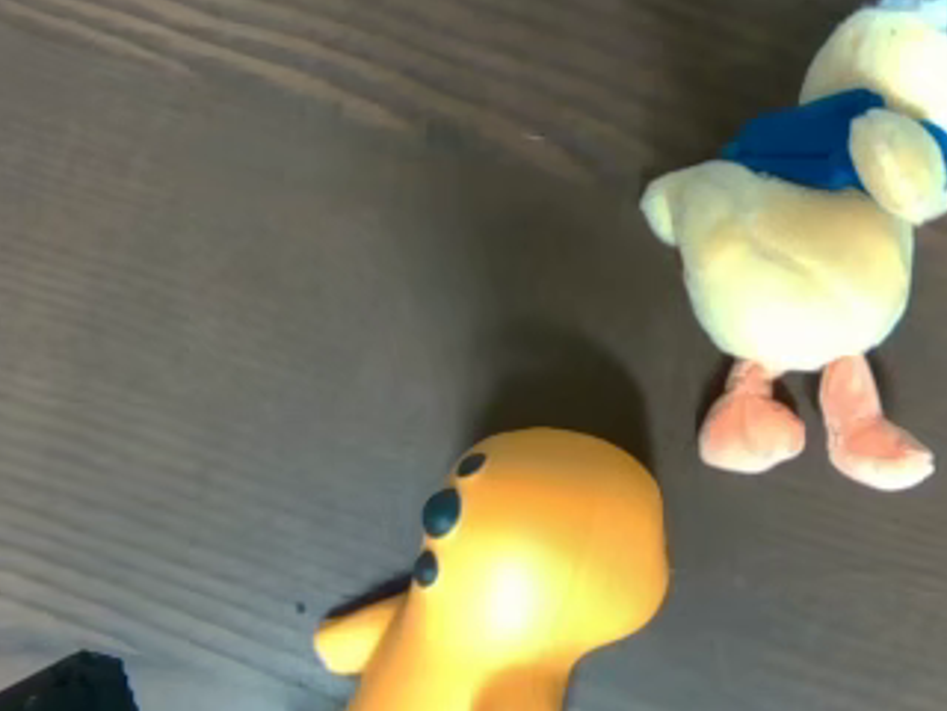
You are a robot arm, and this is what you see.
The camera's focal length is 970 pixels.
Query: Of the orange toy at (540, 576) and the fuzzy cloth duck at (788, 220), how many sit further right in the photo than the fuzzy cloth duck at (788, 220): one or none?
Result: none
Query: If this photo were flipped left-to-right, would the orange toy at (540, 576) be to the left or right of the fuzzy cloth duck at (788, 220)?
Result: right
